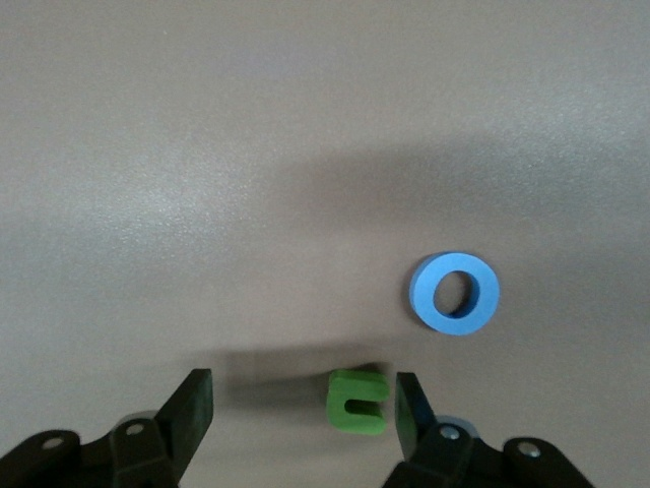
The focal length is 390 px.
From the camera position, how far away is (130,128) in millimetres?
152

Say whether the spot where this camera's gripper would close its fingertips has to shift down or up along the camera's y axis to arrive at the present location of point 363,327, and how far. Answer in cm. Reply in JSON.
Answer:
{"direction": "up", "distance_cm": 3.0}

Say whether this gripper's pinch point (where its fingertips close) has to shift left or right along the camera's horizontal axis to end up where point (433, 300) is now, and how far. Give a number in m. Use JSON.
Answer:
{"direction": "right", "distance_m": 0.050}

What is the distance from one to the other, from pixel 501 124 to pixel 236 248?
0.373ft

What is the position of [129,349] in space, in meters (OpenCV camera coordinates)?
(-0.083, 0.042, 0.164)

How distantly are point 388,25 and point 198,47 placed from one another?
7.2cm

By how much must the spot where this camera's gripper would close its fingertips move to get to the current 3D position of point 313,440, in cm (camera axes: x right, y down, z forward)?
(0.4, 2.0, 0.4)

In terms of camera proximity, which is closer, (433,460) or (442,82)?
(433,460)

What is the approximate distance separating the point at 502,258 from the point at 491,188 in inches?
1.11

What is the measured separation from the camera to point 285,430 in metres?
0.168

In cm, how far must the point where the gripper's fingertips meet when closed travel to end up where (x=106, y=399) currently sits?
8.5

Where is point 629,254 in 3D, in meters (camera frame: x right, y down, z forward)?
(0.120, 0.003, 0.156)

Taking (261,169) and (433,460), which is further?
(261,169)

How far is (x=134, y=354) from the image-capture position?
0.164 meters

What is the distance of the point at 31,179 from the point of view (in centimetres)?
15.5

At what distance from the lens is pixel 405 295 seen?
159 mm

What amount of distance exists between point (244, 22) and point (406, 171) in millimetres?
83

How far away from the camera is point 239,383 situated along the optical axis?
0.541ft

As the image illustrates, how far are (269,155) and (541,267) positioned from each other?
117 millimetres

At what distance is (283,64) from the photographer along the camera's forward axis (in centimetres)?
14.8

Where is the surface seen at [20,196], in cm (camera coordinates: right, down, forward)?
(-12.3, -2.1, 15.6)

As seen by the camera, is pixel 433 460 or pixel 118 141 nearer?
pixel 433 460

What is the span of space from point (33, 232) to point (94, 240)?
2.5 centimetres

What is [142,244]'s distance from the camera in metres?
0.158

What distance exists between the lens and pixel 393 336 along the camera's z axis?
0.530ft
